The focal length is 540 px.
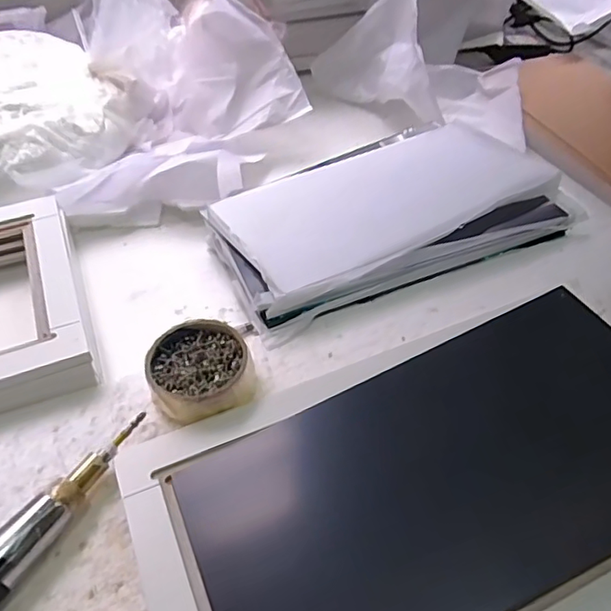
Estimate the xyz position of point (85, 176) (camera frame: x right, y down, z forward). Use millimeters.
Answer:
(-262, -152, 672)

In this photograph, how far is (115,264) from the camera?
0.625 meters

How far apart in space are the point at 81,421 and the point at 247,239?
0.236m

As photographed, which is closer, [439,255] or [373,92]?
[439,255]

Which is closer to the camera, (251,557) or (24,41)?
(24,41)

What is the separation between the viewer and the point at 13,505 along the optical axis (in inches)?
15.65

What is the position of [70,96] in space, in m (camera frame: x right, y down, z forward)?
(-0.300, -0.264, 0.728)

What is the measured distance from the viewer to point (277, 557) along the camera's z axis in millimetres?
1114

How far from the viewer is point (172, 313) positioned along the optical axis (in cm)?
56.4

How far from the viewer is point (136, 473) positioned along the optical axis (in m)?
0.397

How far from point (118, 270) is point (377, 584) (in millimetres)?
840

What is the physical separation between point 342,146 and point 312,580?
0.867 meters

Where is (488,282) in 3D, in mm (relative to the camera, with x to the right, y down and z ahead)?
(192, -23, 562)

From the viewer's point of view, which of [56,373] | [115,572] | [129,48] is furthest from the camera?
[129,48]

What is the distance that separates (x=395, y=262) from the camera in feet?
1.778

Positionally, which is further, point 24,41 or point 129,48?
point 24,41

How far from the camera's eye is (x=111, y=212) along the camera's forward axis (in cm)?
66.5

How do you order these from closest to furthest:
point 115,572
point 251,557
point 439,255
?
1. point 115,572
2. point 439,255
3. point 251,557

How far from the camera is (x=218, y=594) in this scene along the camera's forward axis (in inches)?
42.17

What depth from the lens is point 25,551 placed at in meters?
0.347

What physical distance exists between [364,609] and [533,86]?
105.5 cm

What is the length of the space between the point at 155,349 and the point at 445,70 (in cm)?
68.9

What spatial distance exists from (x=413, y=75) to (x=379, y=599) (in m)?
0.963
